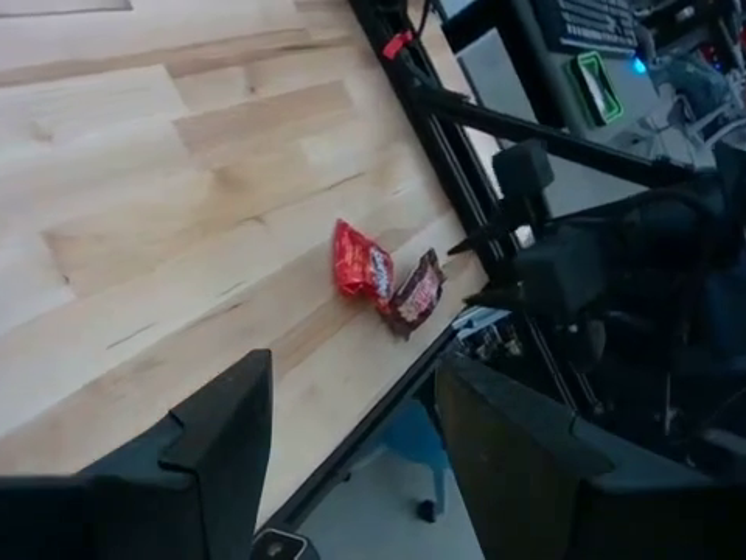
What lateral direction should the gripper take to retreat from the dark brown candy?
Left.

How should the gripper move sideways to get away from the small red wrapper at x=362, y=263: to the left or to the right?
Left.

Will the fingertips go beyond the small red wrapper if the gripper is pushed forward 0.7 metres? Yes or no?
Yes.

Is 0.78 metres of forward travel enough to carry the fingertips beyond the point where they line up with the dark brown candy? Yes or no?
Yes.

